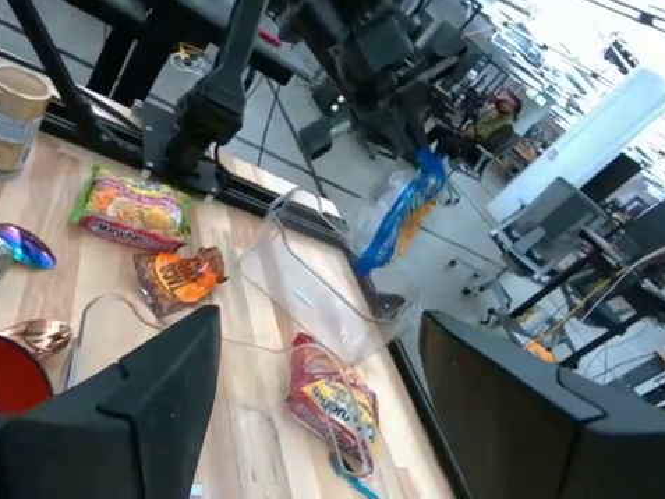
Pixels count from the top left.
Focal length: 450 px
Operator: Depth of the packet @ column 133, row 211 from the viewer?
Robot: About 21.6 in
